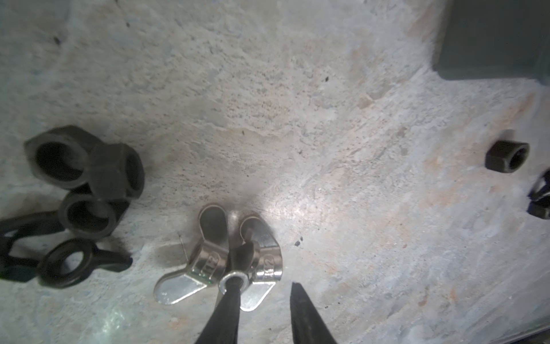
Operator: Can you tell if pixel [85, 11] is closer to the camera than the silver wing nut at pixel [269, 265]? Reply YES or NO.
Robot: YES.
Operator: Distance of pixel [472, 13] from the lens in centimetres? Number only.
Robot: 8.9
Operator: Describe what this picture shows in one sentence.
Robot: Silver wing nuts, dark wing nuts and dark hex nuts lie in groups on a worn, pale surface, with the dark tips of a gripper at the bottom edge and part of a grey-green object at the top right.
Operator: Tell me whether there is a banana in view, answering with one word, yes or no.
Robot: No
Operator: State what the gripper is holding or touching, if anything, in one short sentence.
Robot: The gripper does not appear to be holding anything.
Operator: the depth at pixel [282, 78] in centimetres? Number only.
Robot: 9.3
Operator: Depth of pixel [169, 210] from the viewer in centimetres? Number only.
Robot: 10.1
